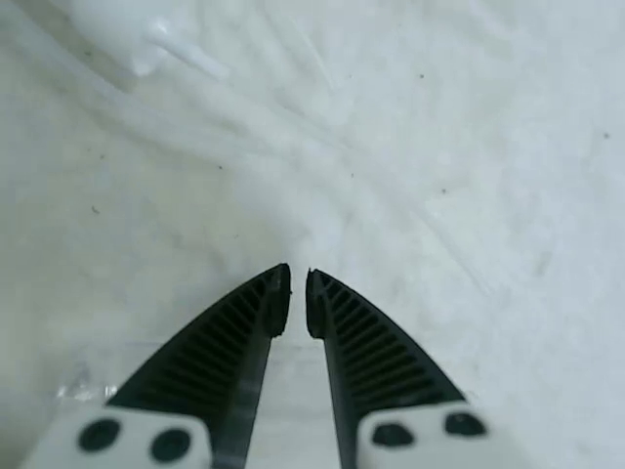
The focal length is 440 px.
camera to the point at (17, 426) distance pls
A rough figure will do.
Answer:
15 centimeters
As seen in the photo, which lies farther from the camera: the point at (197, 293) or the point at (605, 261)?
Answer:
the point at (605, 261)
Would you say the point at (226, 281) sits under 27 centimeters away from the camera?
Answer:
yep
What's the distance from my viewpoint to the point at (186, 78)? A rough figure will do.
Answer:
14 centimeters
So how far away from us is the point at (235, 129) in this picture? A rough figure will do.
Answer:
15 centimeters
